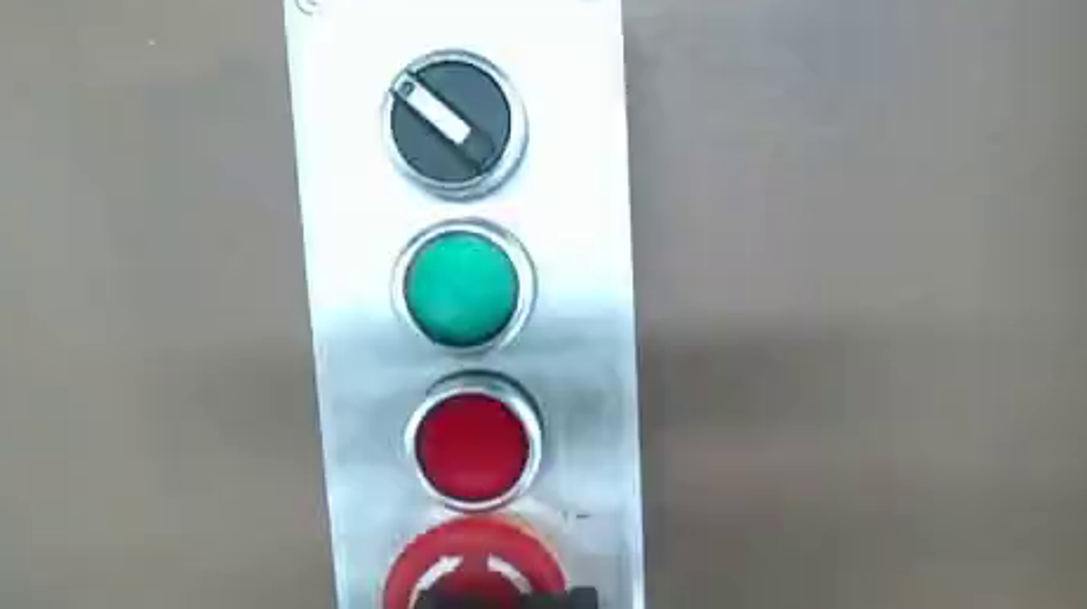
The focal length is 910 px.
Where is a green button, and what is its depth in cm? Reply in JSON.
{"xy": [459, 276], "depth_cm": 18.7}
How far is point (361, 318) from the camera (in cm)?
19.7
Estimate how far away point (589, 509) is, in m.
0.203
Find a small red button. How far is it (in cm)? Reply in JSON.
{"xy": [471, 445], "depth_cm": 19.1}
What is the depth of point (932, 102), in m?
0.254
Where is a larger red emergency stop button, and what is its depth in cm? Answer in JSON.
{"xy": [492, 558], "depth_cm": 18.5}
